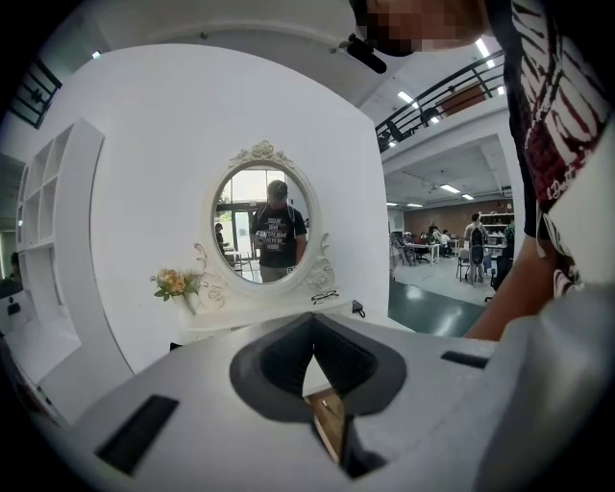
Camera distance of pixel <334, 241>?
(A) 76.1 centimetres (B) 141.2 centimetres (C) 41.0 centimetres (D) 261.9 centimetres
(A)
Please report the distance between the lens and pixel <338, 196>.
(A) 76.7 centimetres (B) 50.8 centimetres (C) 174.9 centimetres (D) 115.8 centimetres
(A)
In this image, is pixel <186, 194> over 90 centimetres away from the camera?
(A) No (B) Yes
(A)
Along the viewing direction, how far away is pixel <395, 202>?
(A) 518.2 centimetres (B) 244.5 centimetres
(A)
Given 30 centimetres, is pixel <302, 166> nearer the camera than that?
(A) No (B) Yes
(A)
